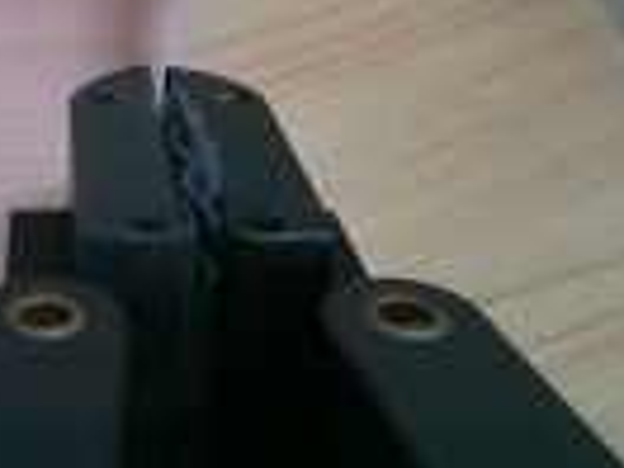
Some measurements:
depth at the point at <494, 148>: 18.1 centimeters
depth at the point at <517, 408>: 7.0 centimeters
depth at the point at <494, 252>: 17.4 centimeters
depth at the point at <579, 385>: 17.3 centimeters
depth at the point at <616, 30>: 20.1 centimeters
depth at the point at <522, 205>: 18.0 centimeters
